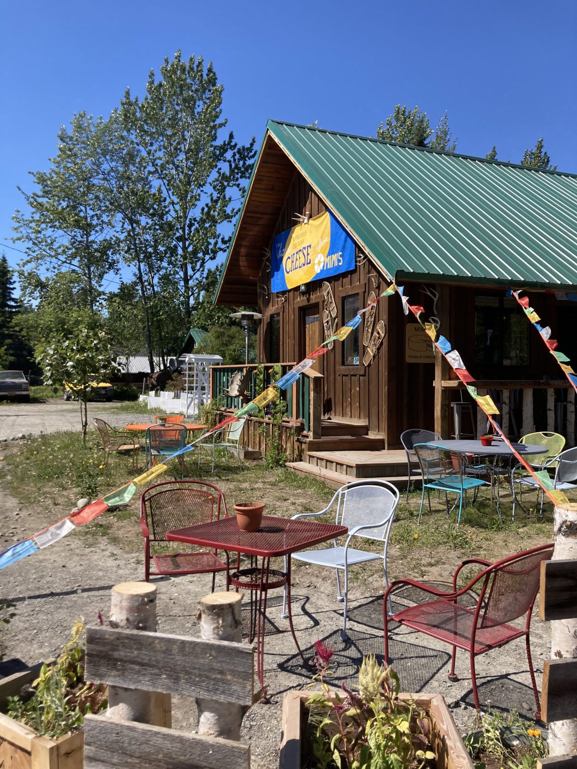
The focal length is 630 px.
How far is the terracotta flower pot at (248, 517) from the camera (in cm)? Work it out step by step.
Opposite edges: (233, 506), (264, 506)
Physical size: about 18.2 cm
Size in the image = 264 - 233 = 31 px
Depth = focal length * physical size / size in the image = 630 * 18.2 / 31 = 369.9 cm
